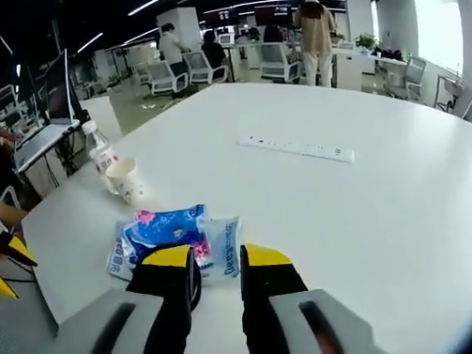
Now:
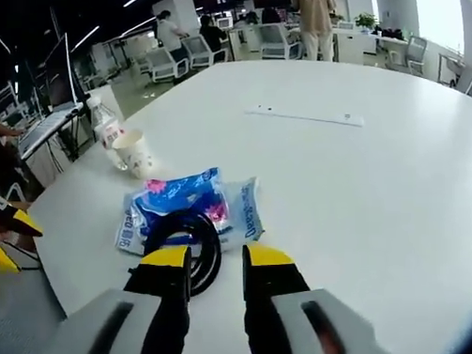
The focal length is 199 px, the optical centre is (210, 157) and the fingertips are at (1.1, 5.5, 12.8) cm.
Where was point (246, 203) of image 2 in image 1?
[228, 241]
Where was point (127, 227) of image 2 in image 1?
[117, 254]
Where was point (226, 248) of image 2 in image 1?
[207, 282]
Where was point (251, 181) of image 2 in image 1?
[234, 220]
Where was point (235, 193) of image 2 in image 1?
[218, 231]
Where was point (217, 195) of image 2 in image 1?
[200, 234]
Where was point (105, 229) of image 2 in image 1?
[97, 252]
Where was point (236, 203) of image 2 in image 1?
[219, 240]
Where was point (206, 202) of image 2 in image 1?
[191, 238]
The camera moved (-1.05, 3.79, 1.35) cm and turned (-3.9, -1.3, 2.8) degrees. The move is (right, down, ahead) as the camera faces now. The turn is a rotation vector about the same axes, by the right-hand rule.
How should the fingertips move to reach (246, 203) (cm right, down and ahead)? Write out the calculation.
Match in image 1: (228, 241)
Lens distortion: too large to triangulate
Estimated depth: about 24.3 cm
Right of the camera: about 4.5 cm
Down from the camera: about 5.8 cm
From the fingertips = (right, down, depth) - fingertips = (4.5, 5.8, 24.3) - (1.1, 5.5, 12.8) = (3.4, 0.3, 11.5) cm
Is that point where the fingertips would close? no
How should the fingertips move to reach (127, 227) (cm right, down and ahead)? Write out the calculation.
Match in image 1: (117, 254)
Lens distortion: too large to triangulate
Estimated depth: about 26.0 cm
Right of the camera: about -12.3 cm
Down from the camera: about 10.4 cm
From the fingertips = (right, down, depth) - fingertips = (-12.3, 10.4, 26.0) - (1.1, 5.5, 12.8) = (-13.4, 4.9, 13.2) cm
Is that point where the fingertips would close? no
